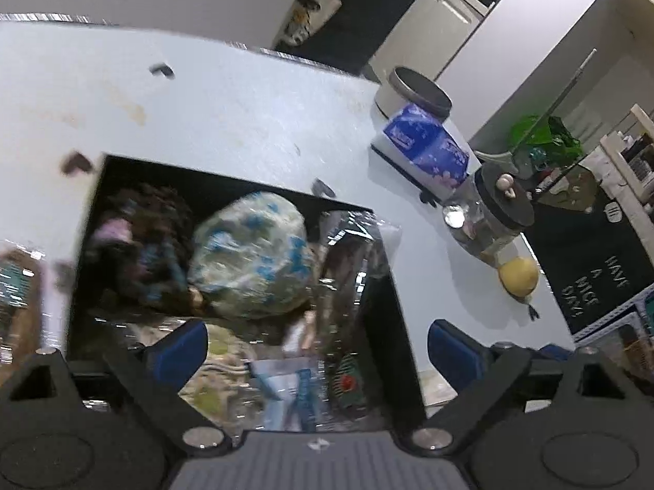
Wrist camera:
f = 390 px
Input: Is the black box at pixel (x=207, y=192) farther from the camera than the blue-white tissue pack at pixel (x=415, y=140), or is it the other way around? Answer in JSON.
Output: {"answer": "blue-white tissue pack"}
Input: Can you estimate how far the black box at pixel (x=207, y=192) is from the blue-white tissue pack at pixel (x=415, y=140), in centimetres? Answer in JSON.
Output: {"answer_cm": 29.9}
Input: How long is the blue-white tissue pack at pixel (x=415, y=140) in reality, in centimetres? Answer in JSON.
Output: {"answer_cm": 11.8}
